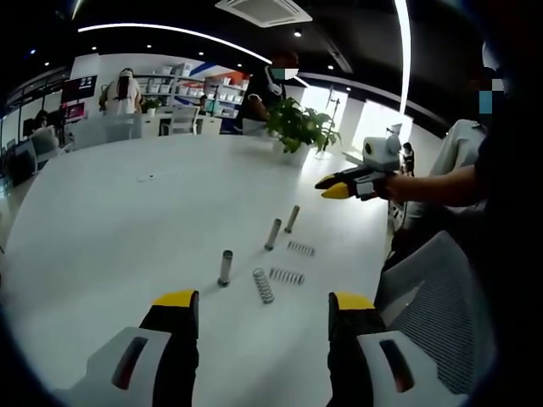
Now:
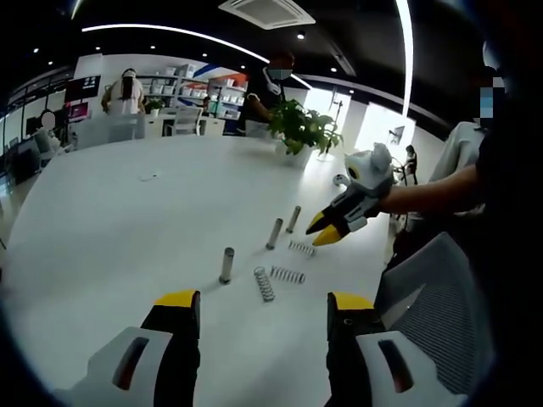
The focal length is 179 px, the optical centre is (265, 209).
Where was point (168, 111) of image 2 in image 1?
[165, 110]
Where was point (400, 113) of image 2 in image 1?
[398, 110]
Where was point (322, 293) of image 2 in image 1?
[323, 293]
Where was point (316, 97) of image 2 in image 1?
[312, 94]
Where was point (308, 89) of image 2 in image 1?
[305, 87]
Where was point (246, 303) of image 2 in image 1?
[245, 305]
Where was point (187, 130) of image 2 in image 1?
[184, 129]
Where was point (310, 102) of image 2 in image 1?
[306, 99]
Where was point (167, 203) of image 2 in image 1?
[164, 204]
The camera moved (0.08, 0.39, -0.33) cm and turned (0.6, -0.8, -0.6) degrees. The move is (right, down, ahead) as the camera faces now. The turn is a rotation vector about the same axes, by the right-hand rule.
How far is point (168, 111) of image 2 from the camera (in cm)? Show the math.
In image 1: (165, 110)
Lens distortion: too large to triangulate
Estimated depth ≈ 299.3 cm
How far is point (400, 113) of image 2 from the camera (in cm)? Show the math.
In image 1: (398, 110)
Lens distortion: too large to triangulate
Estimated depth ≈ 331.9 cm
